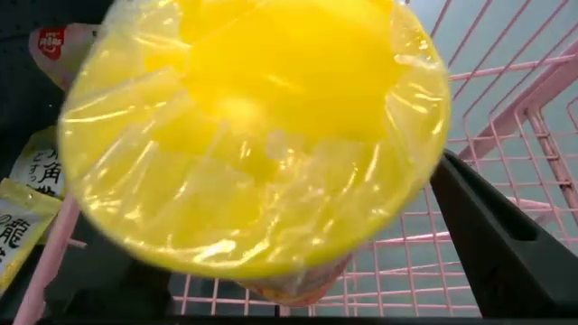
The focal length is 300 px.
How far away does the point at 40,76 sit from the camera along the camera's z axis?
38.8 cm

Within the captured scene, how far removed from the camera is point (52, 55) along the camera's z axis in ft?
0.979

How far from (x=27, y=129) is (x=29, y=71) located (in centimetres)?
17.9

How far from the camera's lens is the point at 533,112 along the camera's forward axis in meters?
0.300

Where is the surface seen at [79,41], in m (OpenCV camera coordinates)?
(-0.205, -0.121, 0.289)

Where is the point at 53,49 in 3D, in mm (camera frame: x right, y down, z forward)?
(-234, -116, 295)

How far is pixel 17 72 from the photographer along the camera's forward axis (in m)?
0.385

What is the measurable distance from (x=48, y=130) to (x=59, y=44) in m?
0.268

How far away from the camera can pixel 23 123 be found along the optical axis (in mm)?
493

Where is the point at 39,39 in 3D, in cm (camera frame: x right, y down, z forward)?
(-25.1, -12.7, 29.9)

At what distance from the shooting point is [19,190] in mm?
431

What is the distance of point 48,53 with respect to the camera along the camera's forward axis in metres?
0.299

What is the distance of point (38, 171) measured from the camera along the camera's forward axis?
44.2 centimetres

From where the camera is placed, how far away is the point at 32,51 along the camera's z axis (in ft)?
1.004
